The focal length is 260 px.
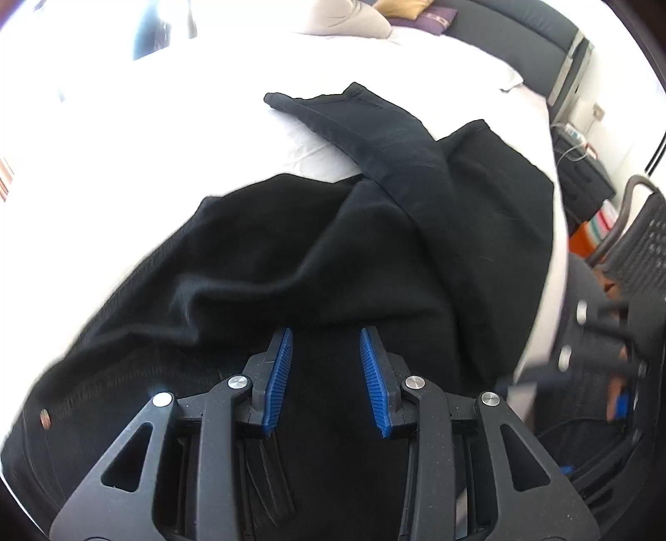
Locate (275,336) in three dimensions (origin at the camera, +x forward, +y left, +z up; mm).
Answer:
(107, 23, -28)

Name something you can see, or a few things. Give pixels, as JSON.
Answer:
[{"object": "mesh chair", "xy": [641, 232]}, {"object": "dark headboard", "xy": [520, 37]}, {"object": "white bed", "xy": [166, 137]}]

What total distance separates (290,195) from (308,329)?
0.272 feet

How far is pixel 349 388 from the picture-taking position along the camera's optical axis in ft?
0.383

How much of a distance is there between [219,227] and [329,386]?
0.107 metres

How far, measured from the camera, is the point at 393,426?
63 mm

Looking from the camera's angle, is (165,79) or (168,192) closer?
(168,192)

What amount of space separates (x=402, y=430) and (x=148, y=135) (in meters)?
0.375

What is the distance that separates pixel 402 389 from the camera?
2.92 inches

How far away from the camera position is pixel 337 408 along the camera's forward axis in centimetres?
11.3

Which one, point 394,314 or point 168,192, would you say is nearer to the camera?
point 394,314

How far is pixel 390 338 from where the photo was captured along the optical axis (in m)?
0.129

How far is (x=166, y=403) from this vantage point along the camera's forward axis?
6.1 centimetres

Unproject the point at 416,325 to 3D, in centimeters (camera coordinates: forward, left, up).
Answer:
(13.2, -4.7, -3.0)

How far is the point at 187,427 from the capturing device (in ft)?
0.197

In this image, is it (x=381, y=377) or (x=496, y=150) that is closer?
(x=381, y=377)

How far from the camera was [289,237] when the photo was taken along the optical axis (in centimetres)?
14.8
